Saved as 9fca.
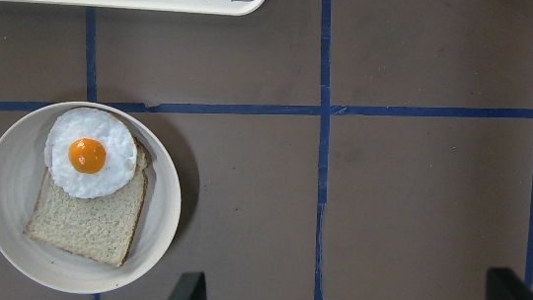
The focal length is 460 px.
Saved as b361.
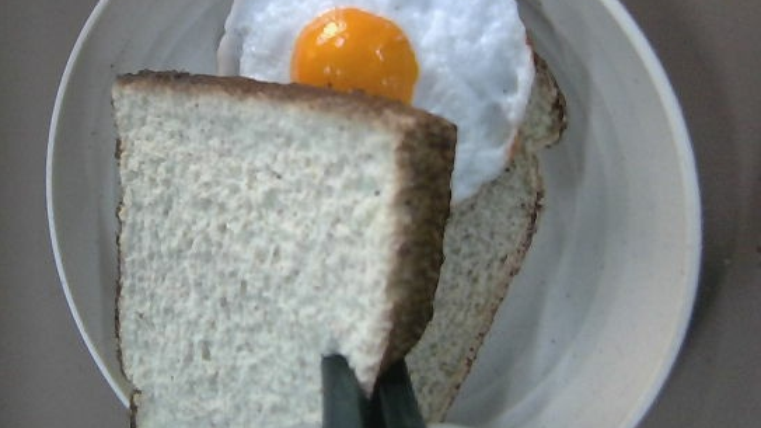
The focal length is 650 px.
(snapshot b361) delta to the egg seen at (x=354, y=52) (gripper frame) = left 0.1 cm / up 8.5 cm / forward 2.2 cm
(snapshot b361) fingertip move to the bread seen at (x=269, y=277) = left 2.4 cm / up 2.7 cm / forward 1.3 cm
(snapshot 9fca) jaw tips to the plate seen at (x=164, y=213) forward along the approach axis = 31.8 cm
